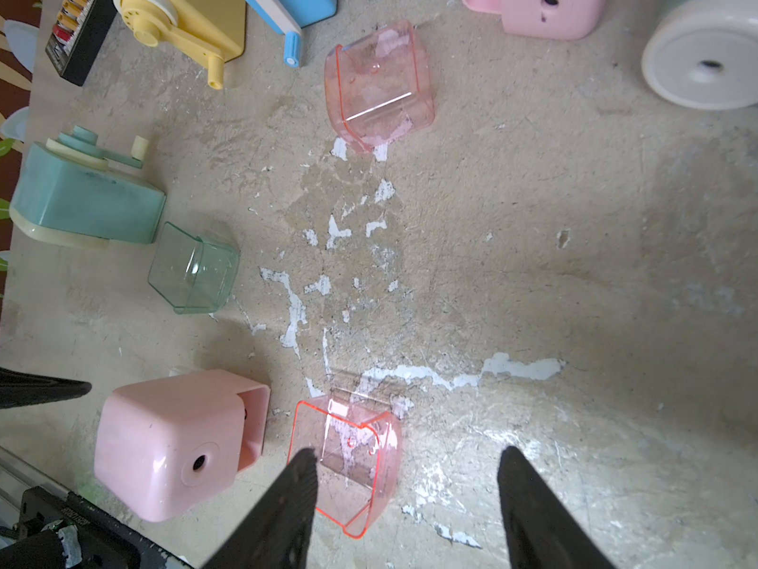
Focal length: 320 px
the teal sharpener at (84, 202) separation from fingertips:
31.8 centimetres.
